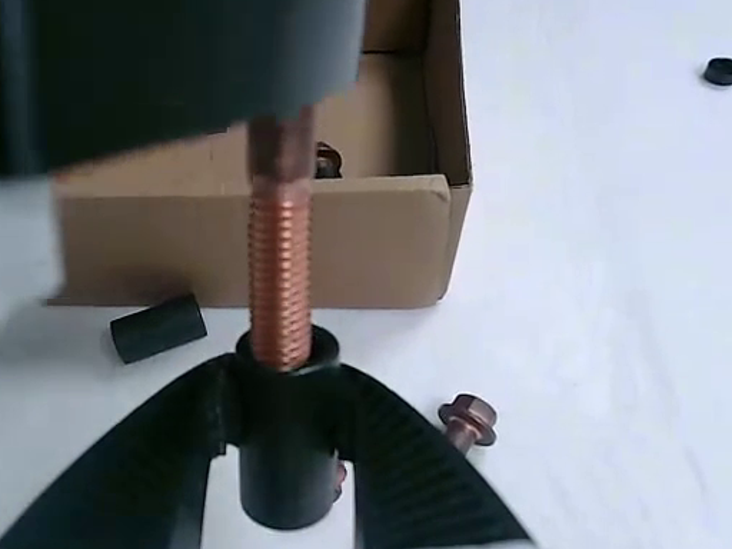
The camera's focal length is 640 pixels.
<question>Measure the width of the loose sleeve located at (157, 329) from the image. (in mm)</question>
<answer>17 millimetres</answer>
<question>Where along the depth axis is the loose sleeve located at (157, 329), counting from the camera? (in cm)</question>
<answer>24.2 centimetres</answer>
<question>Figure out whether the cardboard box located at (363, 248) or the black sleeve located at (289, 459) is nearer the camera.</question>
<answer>The black sleeve</answer>
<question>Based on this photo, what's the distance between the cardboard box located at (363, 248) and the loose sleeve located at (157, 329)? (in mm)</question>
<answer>83 millimetres</answer>
